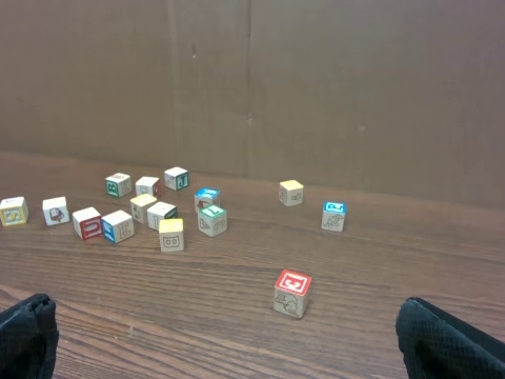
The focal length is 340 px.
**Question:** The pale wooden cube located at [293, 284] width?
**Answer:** 0.030 metres

